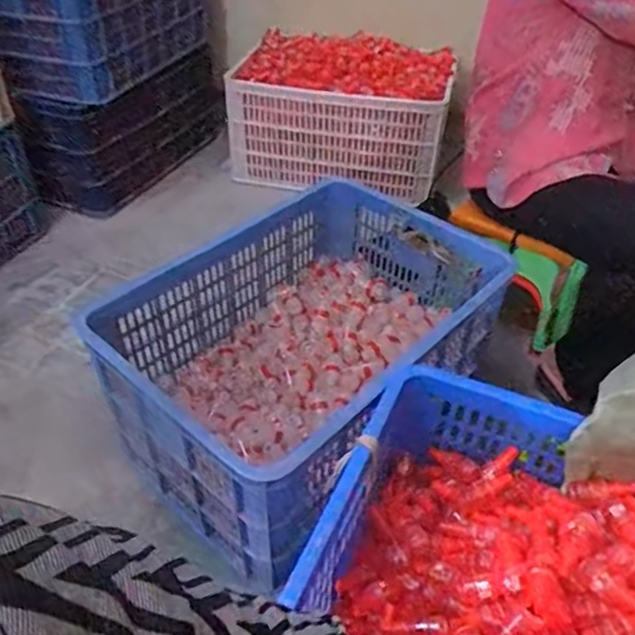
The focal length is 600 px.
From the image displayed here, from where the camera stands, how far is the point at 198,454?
0.791 m

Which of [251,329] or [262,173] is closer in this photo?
[251,329]

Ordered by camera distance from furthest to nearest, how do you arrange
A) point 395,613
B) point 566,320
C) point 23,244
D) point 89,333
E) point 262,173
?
point 262,173 → point 23,244 → point 566,320 → point 89,333 → point 395,613

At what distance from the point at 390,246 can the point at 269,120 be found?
2.098 feet

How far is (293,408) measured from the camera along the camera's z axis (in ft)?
3.462

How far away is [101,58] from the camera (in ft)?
4.644

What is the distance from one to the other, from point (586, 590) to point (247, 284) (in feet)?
2.446

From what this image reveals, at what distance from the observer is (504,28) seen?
105.4 centimetres

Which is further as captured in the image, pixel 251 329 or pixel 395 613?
pixel 251 329

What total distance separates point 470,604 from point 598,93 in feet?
2.687

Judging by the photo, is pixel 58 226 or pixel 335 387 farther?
pixel 58 226

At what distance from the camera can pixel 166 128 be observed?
170.7 cm

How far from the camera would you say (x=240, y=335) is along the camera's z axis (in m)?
1.164

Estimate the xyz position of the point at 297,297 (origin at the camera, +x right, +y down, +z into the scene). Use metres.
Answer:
(-0.040, -0.040, 1.201)

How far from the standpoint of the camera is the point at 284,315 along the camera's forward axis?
1188 mm

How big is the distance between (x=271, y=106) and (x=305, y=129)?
106 millimetres

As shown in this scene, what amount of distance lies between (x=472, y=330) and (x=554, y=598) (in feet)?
1.430

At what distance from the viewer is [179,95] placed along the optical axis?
161.9 cm

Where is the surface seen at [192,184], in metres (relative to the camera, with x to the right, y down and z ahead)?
(-0.373, -0.396, 1.800)

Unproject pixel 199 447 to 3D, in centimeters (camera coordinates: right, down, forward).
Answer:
(-15.2, 16.7, 77.8)

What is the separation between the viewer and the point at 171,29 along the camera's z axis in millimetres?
1393

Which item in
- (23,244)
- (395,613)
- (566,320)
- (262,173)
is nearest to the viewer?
(395,613)

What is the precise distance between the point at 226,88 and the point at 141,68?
8.39 inches
